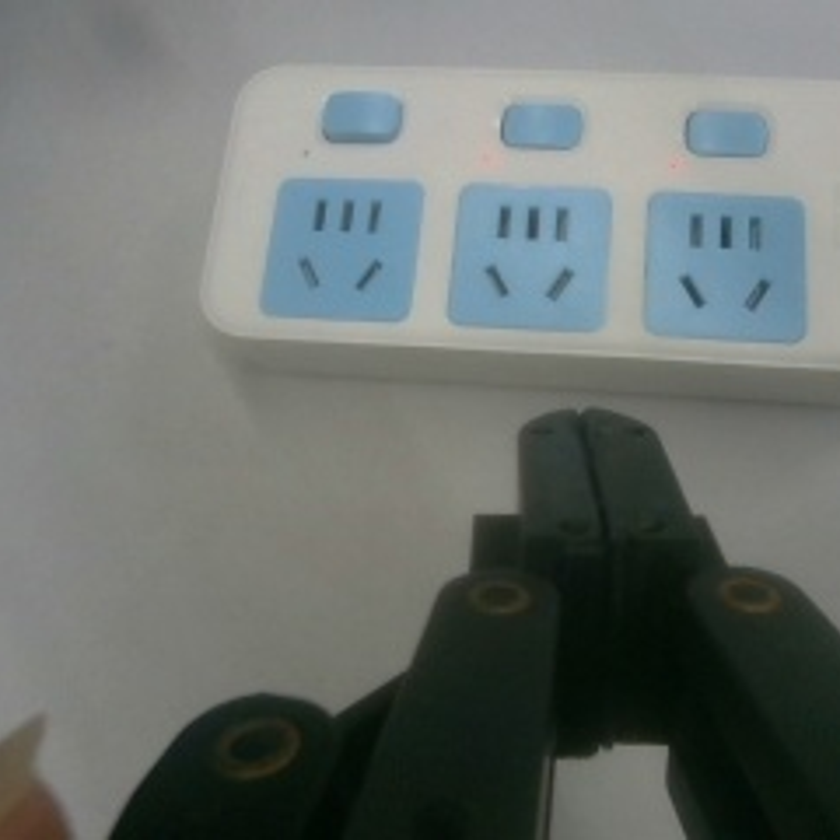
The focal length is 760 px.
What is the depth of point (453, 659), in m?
0.06
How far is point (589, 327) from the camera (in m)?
0.16
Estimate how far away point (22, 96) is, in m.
0.22
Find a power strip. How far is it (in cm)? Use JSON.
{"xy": [659, 236], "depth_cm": 16.6}
